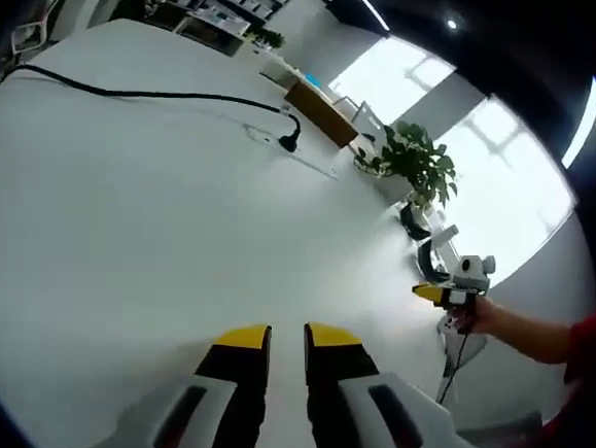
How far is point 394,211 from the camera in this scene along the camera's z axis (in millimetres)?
720

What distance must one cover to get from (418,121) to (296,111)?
2949 millimetres

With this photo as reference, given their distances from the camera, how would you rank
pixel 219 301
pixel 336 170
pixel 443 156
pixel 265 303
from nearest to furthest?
pixel 219 301
pixel 265 303
pixel 336 170
pixel 443 156

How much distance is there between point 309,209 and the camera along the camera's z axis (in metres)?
0.246

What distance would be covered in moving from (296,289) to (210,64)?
0.317 meters

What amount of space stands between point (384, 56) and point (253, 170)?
15.262 feet

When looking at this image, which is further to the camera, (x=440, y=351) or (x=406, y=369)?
(x=440, y=351)

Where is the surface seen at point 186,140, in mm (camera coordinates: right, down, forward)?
(-90, -68, 151)

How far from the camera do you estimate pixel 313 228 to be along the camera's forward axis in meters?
0.235

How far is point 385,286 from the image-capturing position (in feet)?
1.067

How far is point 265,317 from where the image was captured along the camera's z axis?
0.445ft

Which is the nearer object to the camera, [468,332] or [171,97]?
[171,97]

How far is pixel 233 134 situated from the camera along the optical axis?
0.203m

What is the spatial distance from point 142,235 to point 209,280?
4.8 cm

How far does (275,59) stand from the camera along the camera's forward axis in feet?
1.760

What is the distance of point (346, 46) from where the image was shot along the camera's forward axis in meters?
3.316

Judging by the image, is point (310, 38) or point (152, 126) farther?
point (310, 38)

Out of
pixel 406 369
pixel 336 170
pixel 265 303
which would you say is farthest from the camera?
pixel 336 170

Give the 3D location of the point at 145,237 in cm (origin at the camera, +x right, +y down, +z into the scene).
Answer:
(-8.4, 0.7, 9.9)

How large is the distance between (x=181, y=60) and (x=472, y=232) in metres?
2.691

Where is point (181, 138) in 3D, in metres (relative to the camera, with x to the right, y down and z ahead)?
(-0.094, -0.069, 0.148)

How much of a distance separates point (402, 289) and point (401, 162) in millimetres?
565

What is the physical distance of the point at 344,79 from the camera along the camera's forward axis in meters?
3.486
